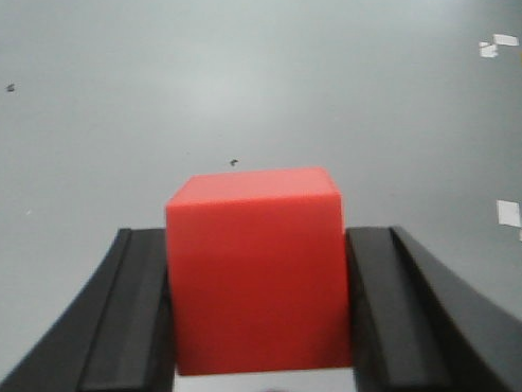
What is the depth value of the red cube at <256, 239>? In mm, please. About 99 mm from the camera.
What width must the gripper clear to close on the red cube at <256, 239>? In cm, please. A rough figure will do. Around 3 cm across.
